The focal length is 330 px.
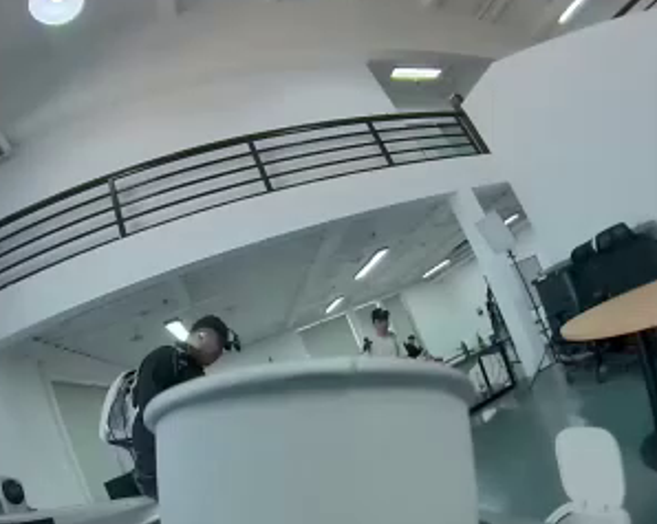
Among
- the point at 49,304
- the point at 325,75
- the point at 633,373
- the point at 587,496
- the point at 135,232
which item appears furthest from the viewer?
the point at 325,75

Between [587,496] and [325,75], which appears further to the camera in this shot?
[325,75]

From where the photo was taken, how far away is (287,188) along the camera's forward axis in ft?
10.92

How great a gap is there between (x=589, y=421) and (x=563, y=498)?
2.714 ft

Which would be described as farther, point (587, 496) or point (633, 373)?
point (633, 373)

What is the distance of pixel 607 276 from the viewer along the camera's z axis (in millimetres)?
2478

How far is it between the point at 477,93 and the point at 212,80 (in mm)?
3311

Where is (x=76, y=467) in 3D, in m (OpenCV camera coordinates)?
(-2.909, 2.152, 2.710)

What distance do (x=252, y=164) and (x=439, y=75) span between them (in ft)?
16.82

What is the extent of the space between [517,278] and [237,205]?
10.295ft

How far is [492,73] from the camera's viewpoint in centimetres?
390.1

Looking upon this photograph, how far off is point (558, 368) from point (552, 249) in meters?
1.49

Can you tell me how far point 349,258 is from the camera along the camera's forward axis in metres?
5.28

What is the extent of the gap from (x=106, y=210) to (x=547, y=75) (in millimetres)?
4715

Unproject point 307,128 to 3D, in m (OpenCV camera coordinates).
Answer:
(-0.232, -1.534, 3.860)

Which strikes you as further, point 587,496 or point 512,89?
point 512,89

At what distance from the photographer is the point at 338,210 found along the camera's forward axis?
11.114 ft

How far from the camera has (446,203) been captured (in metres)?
4.72

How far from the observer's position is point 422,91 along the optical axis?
21.739 feet

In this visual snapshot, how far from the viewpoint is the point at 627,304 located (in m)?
1.25

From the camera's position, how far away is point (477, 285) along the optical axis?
8.21m

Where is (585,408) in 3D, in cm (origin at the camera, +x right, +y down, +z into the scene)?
(187.1, 94.3, 188.3)

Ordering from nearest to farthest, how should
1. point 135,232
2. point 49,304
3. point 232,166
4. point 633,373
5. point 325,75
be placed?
point 633,373 → point 49,304 → point 135,232 → point 232,166 → point 325,75
